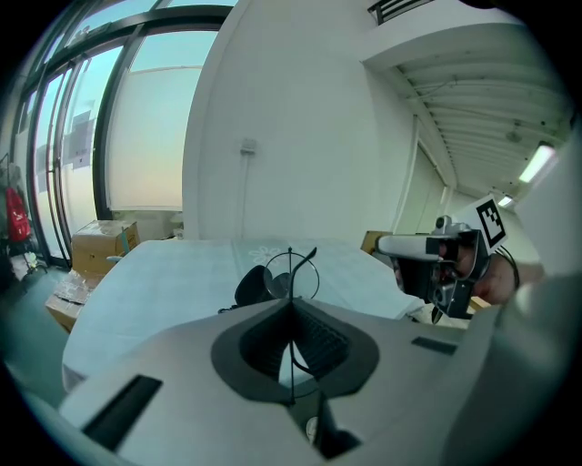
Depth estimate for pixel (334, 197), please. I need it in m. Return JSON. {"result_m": 1.074}
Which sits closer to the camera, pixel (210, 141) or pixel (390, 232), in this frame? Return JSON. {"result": "pixel (210, 141)"}
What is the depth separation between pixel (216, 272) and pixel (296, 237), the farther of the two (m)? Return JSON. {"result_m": 0.670}
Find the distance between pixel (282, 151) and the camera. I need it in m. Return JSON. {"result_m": 0.793}
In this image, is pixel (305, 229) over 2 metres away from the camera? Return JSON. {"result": false}
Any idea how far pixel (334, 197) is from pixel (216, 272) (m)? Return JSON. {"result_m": 0.985}
